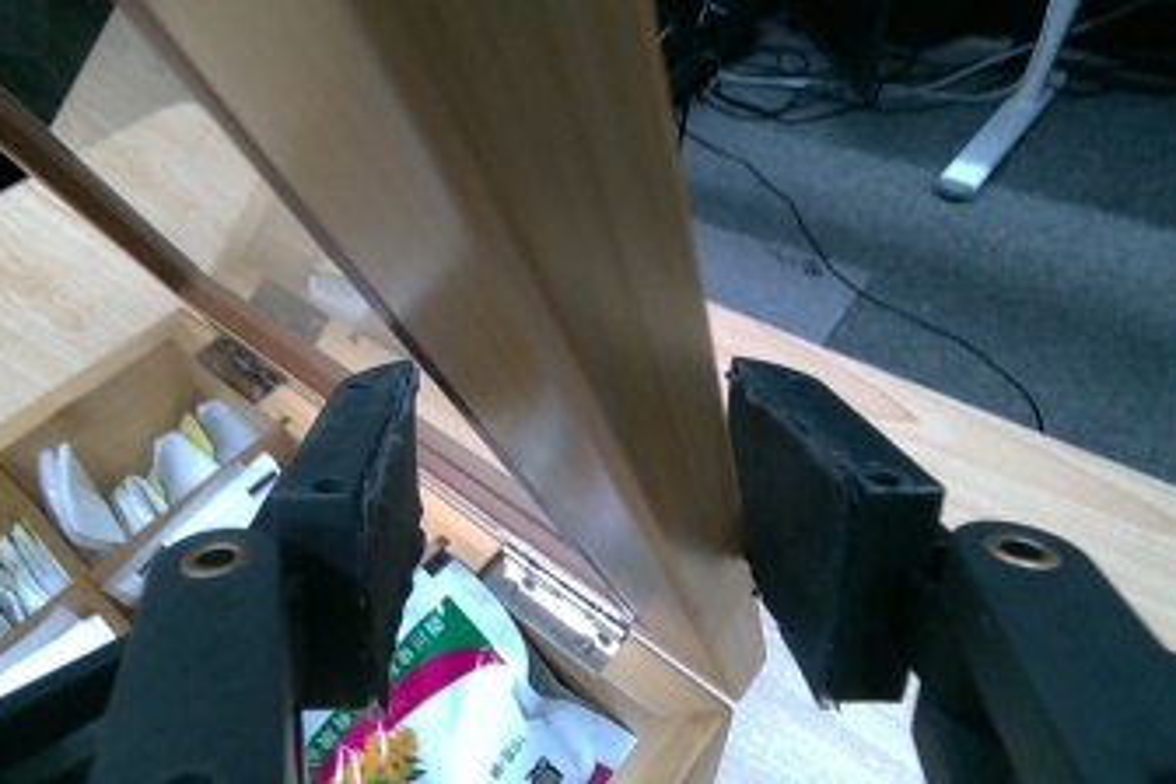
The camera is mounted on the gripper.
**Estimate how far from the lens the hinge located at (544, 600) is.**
About 7.3 inches

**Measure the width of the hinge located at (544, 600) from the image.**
About 0.5 inches

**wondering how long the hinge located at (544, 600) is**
About 1.4 inches

